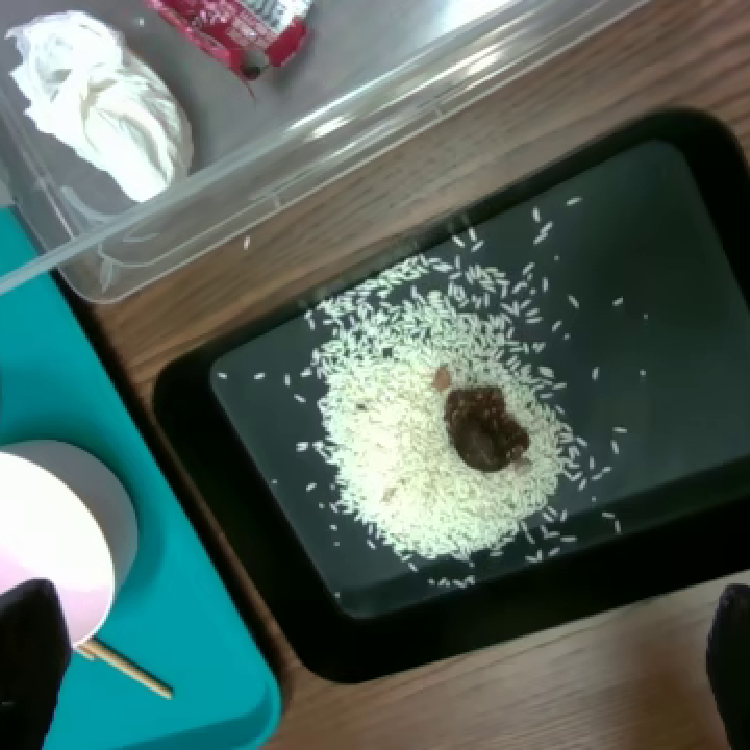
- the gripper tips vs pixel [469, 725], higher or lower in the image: Higher.
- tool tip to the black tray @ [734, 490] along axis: 19.0 centimeters.
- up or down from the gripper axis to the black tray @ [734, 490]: Down.
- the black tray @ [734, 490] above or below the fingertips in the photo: Above.
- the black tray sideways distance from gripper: 16.1 centimeters right.
